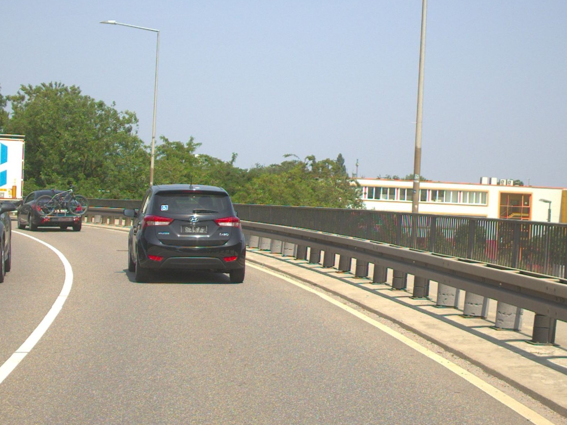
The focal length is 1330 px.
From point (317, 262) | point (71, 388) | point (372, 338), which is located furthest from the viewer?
point (317, 262)

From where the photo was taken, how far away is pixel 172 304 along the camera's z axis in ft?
57.3

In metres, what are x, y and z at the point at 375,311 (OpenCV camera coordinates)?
(1.18, 1.25, 17.07)

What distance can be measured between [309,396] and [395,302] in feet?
24.6

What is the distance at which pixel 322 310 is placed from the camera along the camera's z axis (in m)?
17.2

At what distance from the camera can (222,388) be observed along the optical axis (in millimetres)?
10298

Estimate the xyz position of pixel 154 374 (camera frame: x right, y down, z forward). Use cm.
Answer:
(-108, 135, 1123)

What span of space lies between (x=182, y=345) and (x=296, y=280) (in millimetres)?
9426

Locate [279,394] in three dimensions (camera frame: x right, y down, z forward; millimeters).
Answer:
(-31, 1367, 10122)

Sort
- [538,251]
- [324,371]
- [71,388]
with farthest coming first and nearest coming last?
[538,251], [324,371], [71,388]

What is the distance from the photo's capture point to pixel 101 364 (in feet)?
38.6

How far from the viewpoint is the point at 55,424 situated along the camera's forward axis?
8.78m

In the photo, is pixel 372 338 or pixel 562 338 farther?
pixel 372 338

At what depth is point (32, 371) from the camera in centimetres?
1113

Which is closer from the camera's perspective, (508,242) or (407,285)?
(407,285)

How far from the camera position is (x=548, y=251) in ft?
70.2

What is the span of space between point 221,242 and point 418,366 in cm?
928

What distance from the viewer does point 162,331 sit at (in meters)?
14.5

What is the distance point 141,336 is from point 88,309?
2.98 meters

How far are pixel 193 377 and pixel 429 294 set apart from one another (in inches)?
282

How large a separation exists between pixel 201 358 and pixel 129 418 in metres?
3.20

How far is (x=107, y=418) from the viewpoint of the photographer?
29.3 ft

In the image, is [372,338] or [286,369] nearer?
[286,369]
